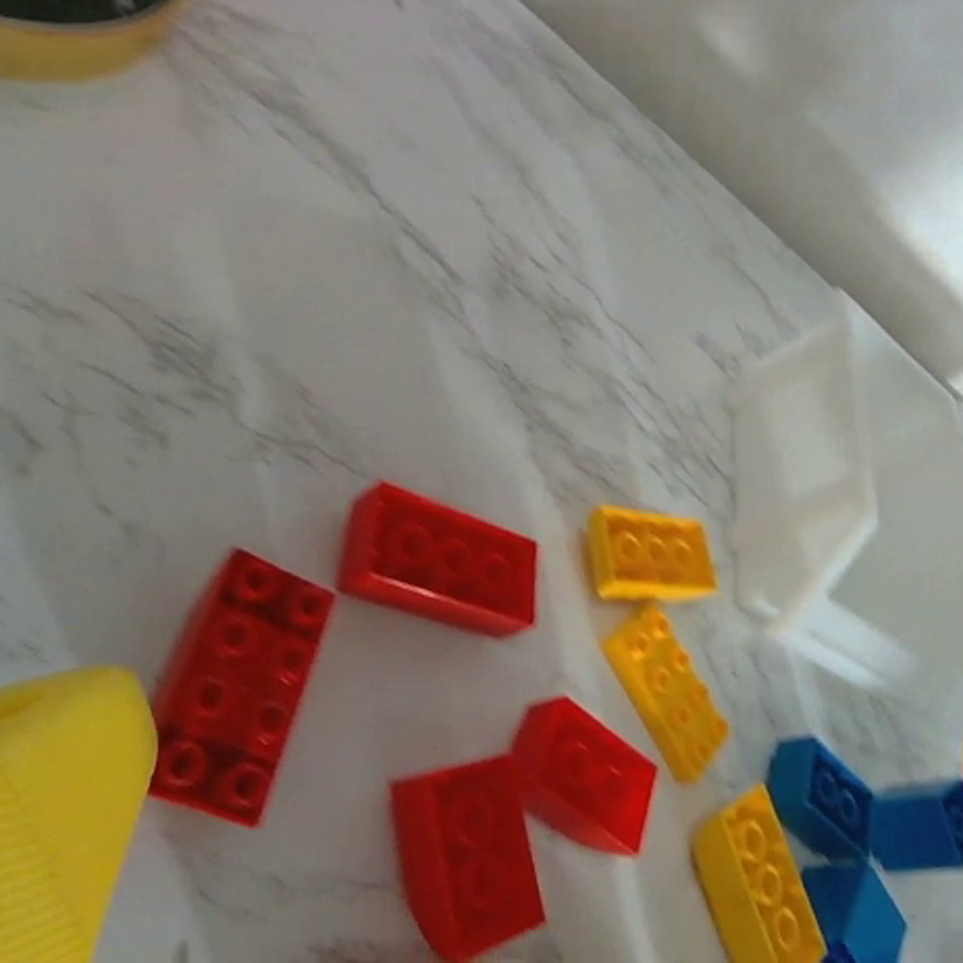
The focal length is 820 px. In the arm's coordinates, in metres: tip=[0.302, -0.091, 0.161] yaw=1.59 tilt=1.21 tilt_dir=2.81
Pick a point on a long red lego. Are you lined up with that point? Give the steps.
Long red lego: at (236, 677)
Where the gripper would land if lowered straight down: (134, 831)
Error right in the image ≈ 0.009 m
Error up in the image ≈ 0.035 m
Image right, in the arm's axes = (cos(yaw), sin(yaw)) = (cos(1.59), sin(1.59)) = (-0.019, 1.000)
Image up, in the arm's axes = (-sin(yaw), cos(yaw)) = (-1.000, -0.019)
Move = error right × image right + error up × image up = 0.009 × (-0.019, 1.000) + 0.035 × (-1.000, -0.019) = (-0.035, 0.008) m
Target = tip + move = (0.302, -0.091) + (-0.035, 0.008) = (0.267, -0.083) m
Length of the move = √((-0.035)² + 0.008²) = 0.036 m
Lined up (within 0.02 m)? 0.036 ≥ 0.02, so no
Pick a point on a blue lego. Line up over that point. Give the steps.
Blue lego: at (824, 801)
Where the gripper would land if lowered straight down: (134, 831)
Error right in the image ≈ 0.261 m
Error up in the image ≈ 0.035 m
Image right, in the arm's axes = (cos(yaw), sin(yaw)) = (cos(1.59), sin(1.59)) = (-0.019, 1.000)
Image up, in the arm's axes = (-sin(yaw), cos(yaw)) = (-1.000, -0.019)
Move = error right × image right + error up × image up = 0.261 × (-0.019, 1.000) + 0.035 × (-1.000, -0.019) = (-0.040, 0.260) m
Target = tip + move = (0.302, -0.091) + (-0.040, 0.260) = (0.262, 0.169) m
Length of the move = √((-0.040)² + 0.260²) = 0.263 m
Lined up before the move (within 0.02 m)? 0.263 ≥ 0.02, so no
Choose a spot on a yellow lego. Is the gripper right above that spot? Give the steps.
Yellow lego: at (652, 666)
Where the gripper would land if lowered straight down: (134, 831)
Error right in the image ≈ 0.172 m
Error up in the image ≈ 0.077 m
Image right, in the arm's axes = (cos(yaw), sin(yaw)) = (cos(1.59), sin(1.59)) = (-0.019, 1.000)
Image up, in the arm's axes = (-sin(yaw), cos(yaw)) = (-1.000, -0.019)
Move = error right × image right + error up × image up = 0.172 × (-0.019, 1.000) + 0.077 × (-1.000, -0.019) = (-0.080, 0.171) m
Target = tip + move = (0.302, -0.091) + (-0.080, 0.171) = (0.222, 0.080) m
Length of the move = √((-0.080)² + 0.171²) = 0.189 m
Lined up (within 0.02 m)? 0.189 ≥ 0.02, so no
